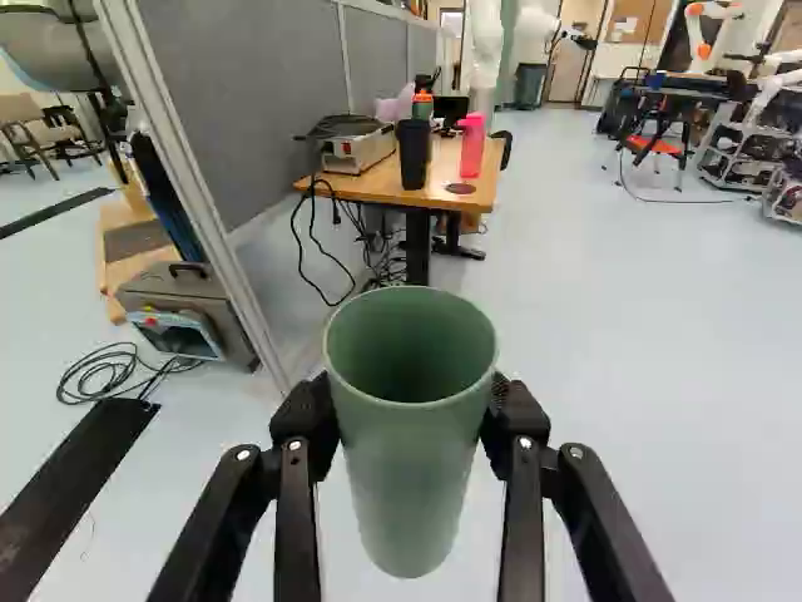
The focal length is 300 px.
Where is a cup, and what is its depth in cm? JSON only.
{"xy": [410, 351], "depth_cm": 17.2}
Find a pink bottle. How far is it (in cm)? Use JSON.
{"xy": [474, 163], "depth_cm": 95.5}
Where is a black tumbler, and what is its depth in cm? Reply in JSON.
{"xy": [414, 132], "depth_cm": 77.8}
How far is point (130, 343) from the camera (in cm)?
136.6
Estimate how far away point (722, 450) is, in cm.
100.0
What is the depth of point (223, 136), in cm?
70.6
